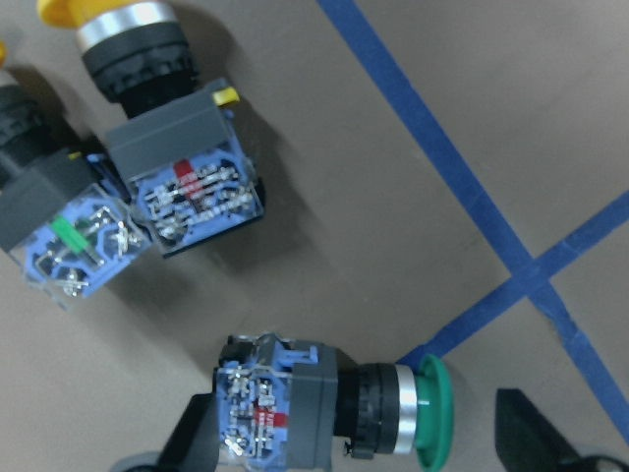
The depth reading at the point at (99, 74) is 13 centimeters.
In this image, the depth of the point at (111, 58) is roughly 12 centimeters.
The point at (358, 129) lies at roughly 16 centimeters from the camera.
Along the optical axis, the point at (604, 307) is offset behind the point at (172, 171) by 5 centimeters.
